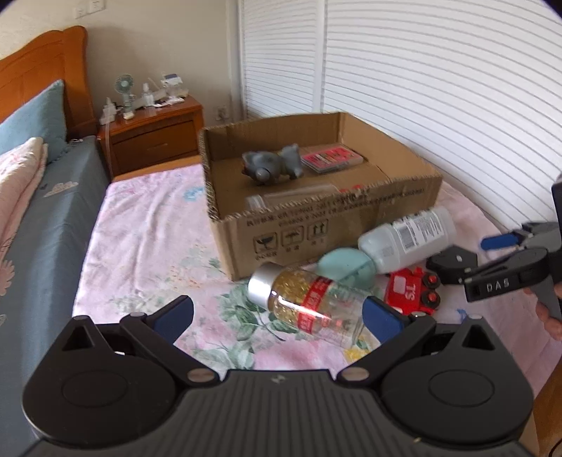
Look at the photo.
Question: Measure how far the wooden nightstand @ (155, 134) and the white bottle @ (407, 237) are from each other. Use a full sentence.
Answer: The vector from the wooden nightstand @ (155, 134) to the white bottle @ (407, 237) has a length of 1088 mm.

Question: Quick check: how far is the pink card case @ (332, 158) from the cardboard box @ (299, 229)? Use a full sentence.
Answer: A straight line from the pink card case @ (332, 158) to the cardboard box @ (299, 229) would be 201 mm long.

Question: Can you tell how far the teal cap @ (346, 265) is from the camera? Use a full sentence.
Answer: From the viewpoint of this photo, the teal cap @ (346, 265) is 232 mm away.

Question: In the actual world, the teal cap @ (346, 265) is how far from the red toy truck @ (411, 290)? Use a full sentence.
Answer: The distance from the teal cap @ (346, 265) to the red toy truck @ (411, 290) is 64 mm.

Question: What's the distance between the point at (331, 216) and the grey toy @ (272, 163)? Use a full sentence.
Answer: As the crow flies, the point at (331, 216) to the grey toy @ (272, 163) is 122 mm.

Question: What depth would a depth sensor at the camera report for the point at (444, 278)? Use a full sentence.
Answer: The z-distance from the camera to the point at (444, 278) is 239 mm.

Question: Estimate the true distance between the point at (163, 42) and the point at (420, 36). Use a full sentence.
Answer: The point at (163, 42) and the point at (420, 36) are 1255 mm apart.

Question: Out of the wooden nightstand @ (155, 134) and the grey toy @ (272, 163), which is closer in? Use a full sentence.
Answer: Between the grey toy @ (272, 163) and the wooden nightstand @ (155, 134), the nearer to the camera turns out to be the grey toy.

